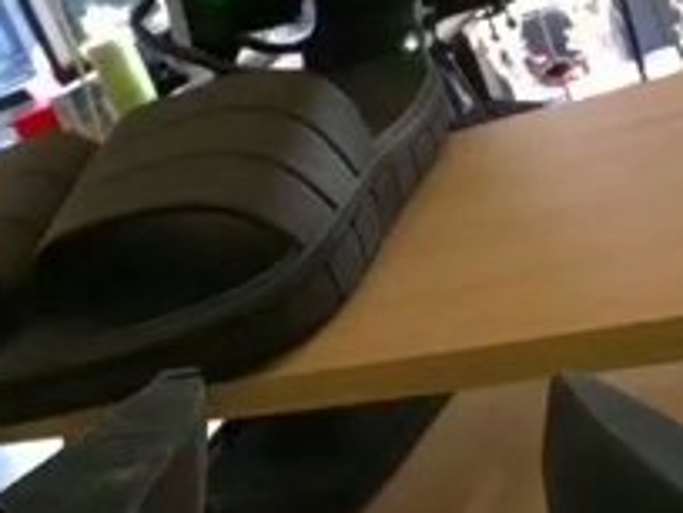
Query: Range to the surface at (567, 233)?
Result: Depth: 30.2 centimeters.
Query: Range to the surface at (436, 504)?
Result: Depth: 48.2 centimeters.
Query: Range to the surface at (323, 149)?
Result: Depth: 34.8 centimeters.
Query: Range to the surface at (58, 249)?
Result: Depth: 35.4 centimeters.
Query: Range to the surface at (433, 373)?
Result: Depth: 26.9 centimeters.
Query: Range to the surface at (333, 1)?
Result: Depth: 56.1 centimeters.
